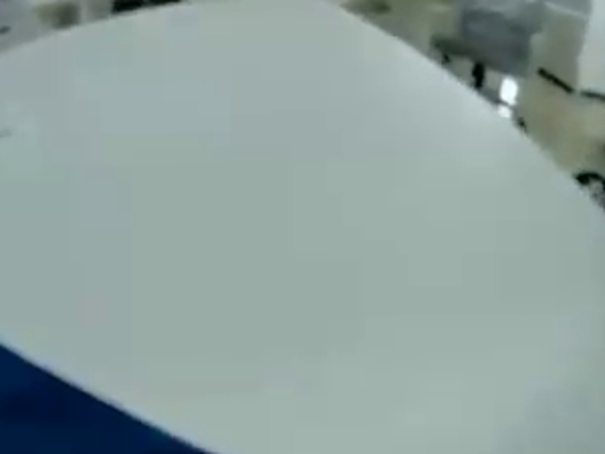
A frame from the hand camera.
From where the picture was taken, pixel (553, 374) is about 148 mm away.
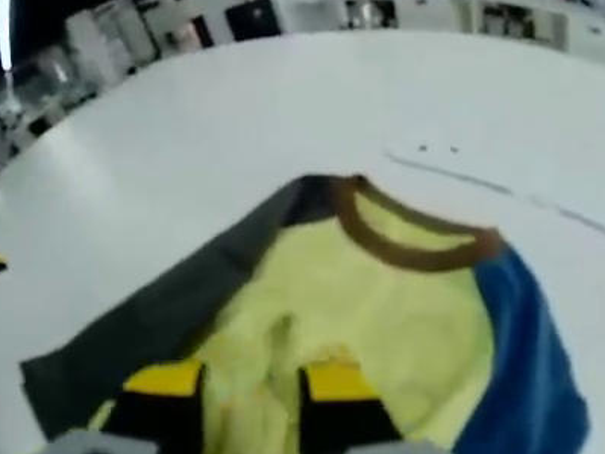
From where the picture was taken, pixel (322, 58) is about 651 mm away.
